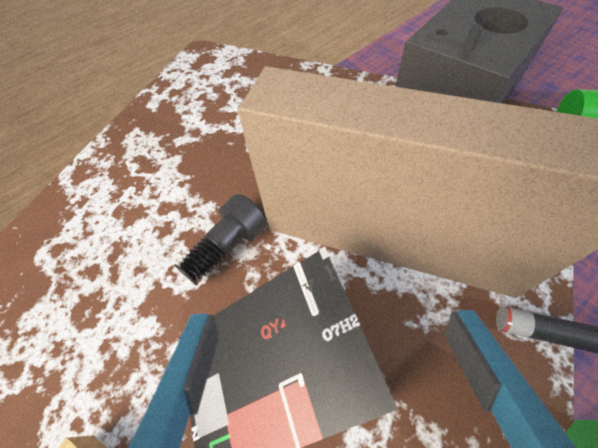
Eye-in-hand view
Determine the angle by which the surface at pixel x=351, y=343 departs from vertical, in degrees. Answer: 60°.
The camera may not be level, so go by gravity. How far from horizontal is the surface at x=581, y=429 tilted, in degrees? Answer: 90°.
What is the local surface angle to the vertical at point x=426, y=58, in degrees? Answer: 0°.
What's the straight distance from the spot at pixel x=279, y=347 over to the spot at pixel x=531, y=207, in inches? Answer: 4.9 in.
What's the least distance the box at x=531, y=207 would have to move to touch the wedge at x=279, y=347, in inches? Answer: 1.0 in.
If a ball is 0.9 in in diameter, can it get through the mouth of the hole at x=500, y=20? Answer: Yes.
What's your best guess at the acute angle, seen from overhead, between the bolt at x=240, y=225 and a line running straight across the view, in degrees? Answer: 52°.
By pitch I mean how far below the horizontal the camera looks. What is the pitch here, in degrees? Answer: 59°.
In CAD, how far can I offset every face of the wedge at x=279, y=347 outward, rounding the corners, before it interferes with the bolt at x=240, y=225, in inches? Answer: 0.9 in.
